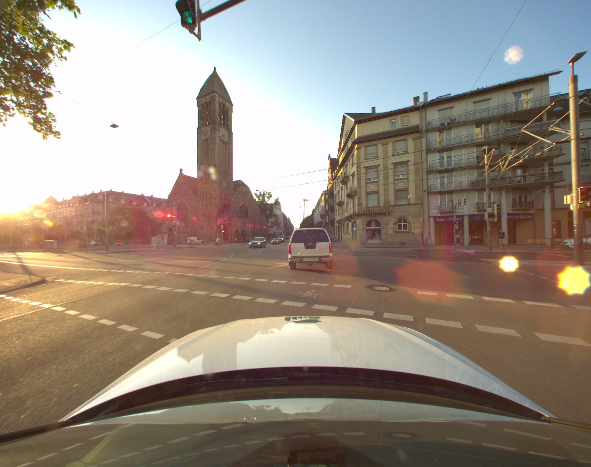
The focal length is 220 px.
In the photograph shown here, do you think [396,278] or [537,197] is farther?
[537,197]

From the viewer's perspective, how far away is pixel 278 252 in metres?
20.0

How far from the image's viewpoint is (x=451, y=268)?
31.0ft

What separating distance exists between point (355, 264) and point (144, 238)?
80.4 m

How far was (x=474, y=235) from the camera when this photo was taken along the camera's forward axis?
30956mm

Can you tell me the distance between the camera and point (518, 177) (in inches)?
1000

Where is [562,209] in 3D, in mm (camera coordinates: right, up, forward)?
(32098, 2783, 27017)

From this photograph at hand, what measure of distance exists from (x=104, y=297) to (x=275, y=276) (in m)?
4.88

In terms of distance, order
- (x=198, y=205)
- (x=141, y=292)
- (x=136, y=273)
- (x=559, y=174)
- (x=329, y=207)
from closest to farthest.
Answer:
1. (x=141, y=292)
2. (x=136, y=273)
3. (x=559, y=174)
4. (x=329, y=207)
5. (x=198, y=205)

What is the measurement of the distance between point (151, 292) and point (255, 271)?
12.7ft

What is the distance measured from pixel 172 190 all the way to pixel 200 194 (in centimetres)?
1162

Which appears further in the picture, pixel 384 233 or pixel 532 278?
pixel 384 233

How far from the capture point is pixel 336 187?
54787 mm

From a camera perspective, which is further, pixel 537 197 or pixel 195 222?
pixel 195 222

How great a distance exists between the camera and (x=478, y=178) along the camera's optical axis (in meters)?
26.9

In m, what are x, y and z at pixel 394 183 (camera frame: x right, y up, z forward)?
(13.38, 6.81, 31.20)

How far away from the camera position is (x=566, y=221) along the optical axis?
26.9 m

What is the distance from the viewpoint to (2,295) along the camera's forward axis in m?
6.97

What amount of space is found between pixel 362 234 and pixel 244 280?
91.2 ft

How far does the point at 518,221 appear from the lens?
28.7 meters

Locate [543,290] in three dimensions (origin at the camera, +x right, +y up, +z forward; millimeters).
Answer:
(6382, -1497, 5785)

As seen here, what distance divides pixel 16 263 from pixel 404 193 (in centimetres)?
4003

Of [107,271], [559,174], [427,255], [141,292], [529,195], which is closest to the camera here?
[141,292]
